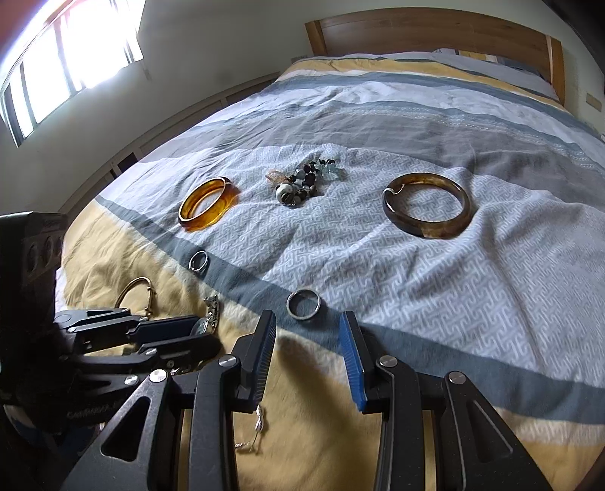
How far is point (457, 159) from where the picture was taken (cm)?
~19.4cm
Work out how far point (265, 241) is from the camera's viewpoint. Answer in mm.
~176mm
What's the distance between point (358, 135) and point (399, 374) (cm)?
~28.8cm
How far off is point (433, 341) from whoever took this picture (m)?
~0.100m
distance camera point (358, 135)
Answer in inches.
~10.7in
